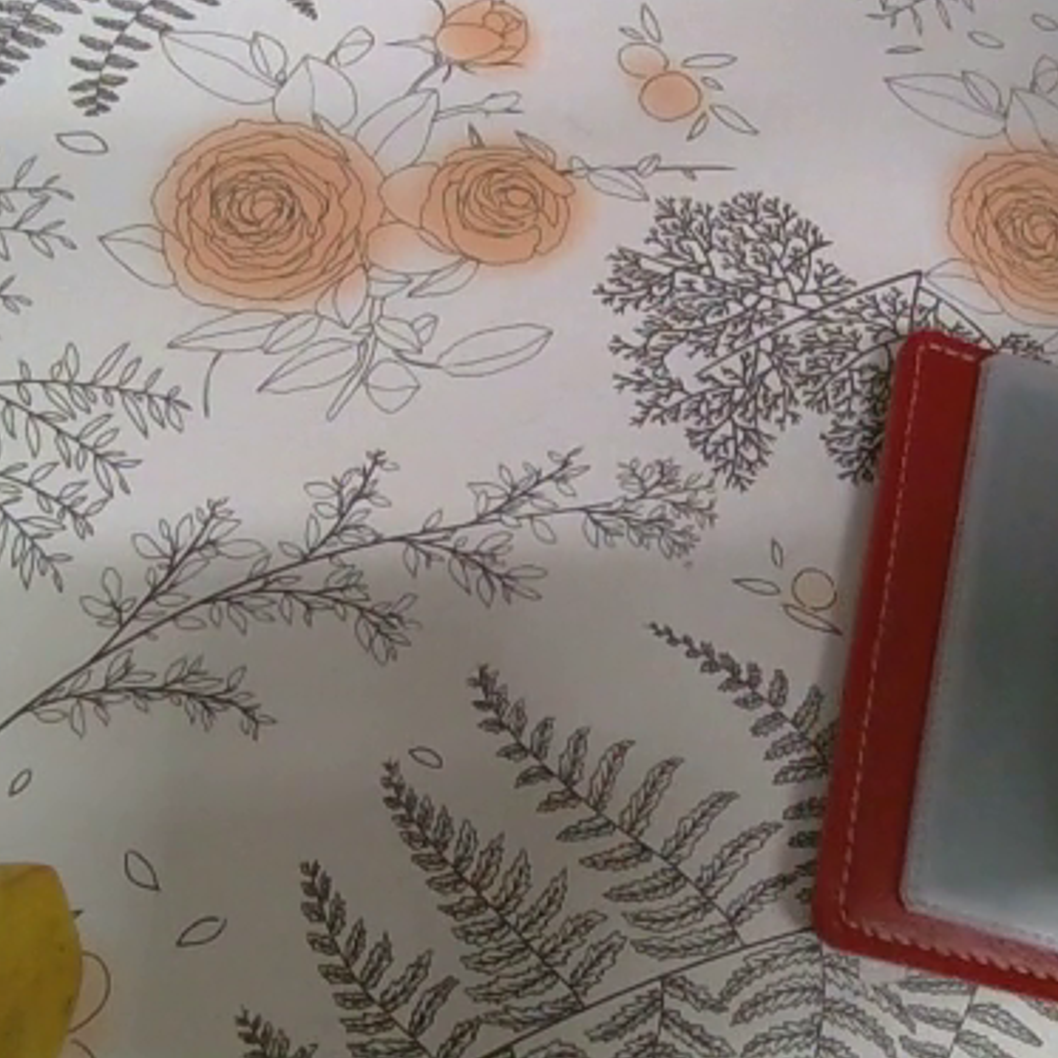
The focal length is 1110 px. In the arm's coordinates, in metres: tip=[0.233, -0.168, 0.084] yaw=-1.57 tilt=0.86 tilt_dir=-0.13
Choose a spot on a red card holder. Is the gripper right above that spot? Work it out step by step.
Red card holder: pixel (858, 911)
Where the gripper would land: (547, 933)
Gap right in the image ≈ 0.045 m
Gap up in the image ≈ 0.002 m
Image right, in the arm's axes = (cos(yaw), sin(yaw)) = (cos(-1.57), sin(-1.57)) = (0.001, -1.000)
Image up, in the arm's axes = (-sin(yaw), cos(yaw)) = (1.000, 0.001)
Move = gap right * image right + gap up * image up = 0.045 * (0.001, -1.000) + 0.002 * (1.000, 0.001) = (0.002, -0.045) m
Goal = tip + move = (0.233, -0.168) + (0.002, -0.045) = (0.235, -0.213) m
Length of the move = sqrt(0.002^2 + (-0.045)^2) = 0.045 m
Lined up (within 0.02 m)? 0.045 >= 0.02, so no
